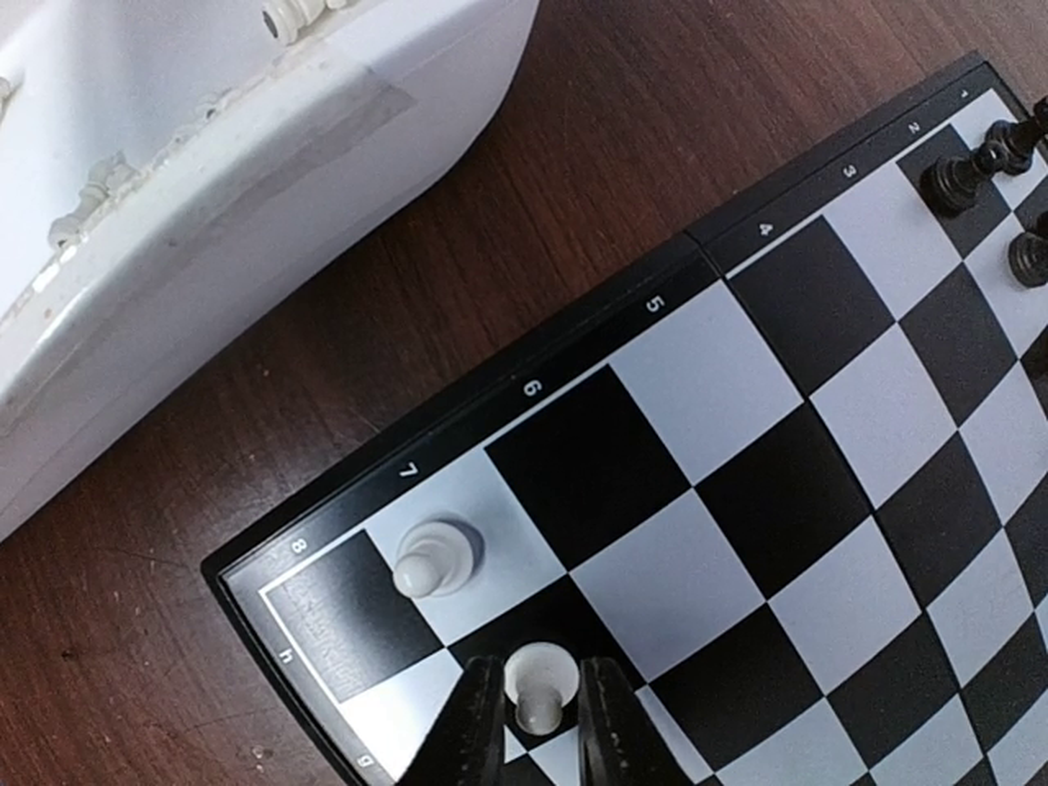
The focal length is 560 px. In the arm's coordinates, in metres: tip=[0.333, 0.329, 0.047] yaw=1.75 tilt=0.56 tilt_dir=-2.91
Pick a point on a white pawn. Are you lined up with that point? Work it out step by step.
White pawn: pixel (534, 672)
Going straight down, the gripper lands at: (542, 670)
Offset right in the image ≈ -0.002 m
Offset up in the image ≈ -0.002 m
Image right, in the arm's axes = (cos(yaw), sin(yaw)) = (cos(1.75), sin(1.75)) = (-0.178, 0.984)
Image up, in the arm's axes = (-sin(yaw), cos(yaw)) = (-0.984, -0.178)
Move = offset right × image right + offset up × image up = -0.002 × (-0.178, 0.984) + (-0.002) × (-0.984, -0.178) = (0.002, -0.002) m
New position = tip + move = (0.333, 0.329) + (0.002, -0.002) = (0.335, 0.327) m
Distance to move = √(0.002² + (-0.002)²) = 0.003 m
Lined up (within 0.02 m)? 0.003 < 0.02, so yes
